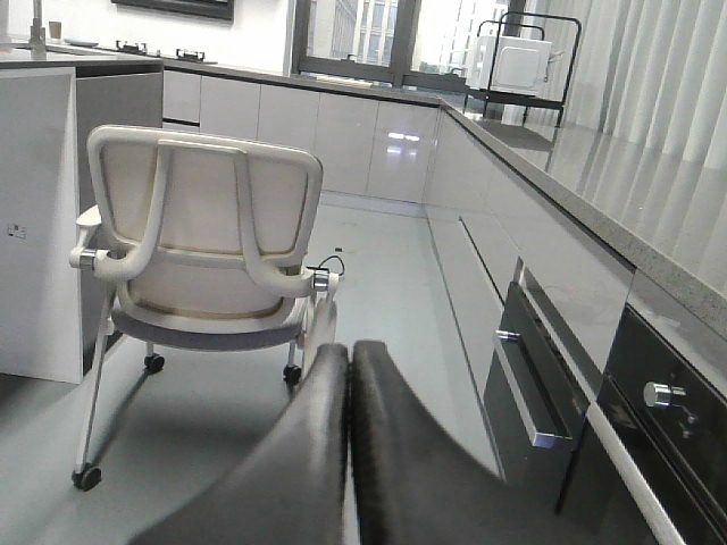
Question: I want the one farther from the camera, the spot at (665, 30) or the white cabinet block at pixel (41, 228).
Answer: Looks like the spot at (665, 30).

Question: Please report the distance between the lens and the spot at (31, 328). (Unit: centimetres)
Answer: Looks like 163.9 centimetres.

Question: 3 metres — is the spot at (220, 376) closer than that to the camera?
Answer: Yep

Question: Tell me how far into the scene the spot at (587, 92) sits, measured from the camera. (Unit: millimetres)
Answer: 2847 millimetres or so.

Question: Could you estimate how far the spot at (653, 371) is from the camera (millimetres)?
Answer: Estimated at 739 millimetres.

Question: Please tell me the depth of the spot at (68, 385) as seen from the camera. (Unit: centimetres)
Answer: 166.5 centimetres, roughly.

